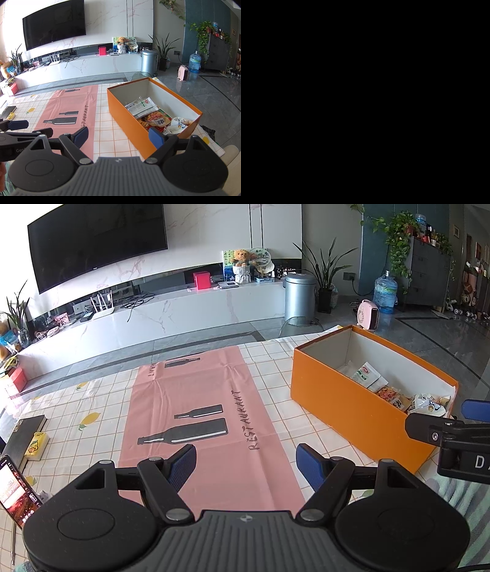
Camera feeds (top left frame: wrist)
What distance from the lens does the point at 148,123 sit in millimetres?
367

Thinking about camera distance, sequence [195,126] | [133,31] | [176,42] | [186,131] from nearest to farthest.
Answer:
1. [186,131]
2. [195,126]
3. [133,31]
4. [176,42]

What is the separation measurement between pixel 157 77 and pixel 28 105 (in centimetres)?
175.0

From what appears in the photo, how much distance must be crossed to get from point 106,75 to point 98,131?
152.8 cm

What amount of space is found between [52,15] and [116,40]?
49.26 inches

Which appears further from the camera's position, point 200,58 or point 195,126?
point 200,58

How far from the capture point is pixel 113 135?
15.37 inches

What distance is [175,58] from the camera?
2137 mm

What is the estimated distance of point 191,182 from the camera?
0.035 meters

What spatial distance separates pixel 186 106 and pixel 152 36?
6.359 feet

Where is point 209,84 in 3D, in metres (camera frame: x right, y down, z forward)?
(1.684, -0.311, 1.578)

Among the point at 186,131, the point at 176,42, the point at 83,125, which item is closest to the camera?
the point at 186,131

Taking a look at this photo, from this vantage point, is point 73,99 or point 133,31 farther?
point 133,31

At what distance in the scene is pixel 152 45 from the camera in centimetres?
191.8

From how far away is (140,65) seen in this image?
1871 mm

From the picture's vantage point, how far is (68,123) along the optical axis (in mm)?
440

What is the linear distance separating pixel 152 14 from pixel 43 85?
235.2cm

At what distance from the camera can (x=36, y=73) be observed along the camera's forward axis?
1.586 m

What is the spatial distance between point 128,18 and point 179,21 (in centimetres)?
111.8

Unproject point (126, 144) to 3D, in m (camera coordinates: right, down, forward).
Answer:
(0.026, 0.142, 0.360)

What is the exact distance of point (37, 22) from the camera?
119.4 centimetres

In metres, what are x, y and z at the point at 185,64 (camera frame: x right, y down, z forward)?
(1.536, -0.850, 2.198)
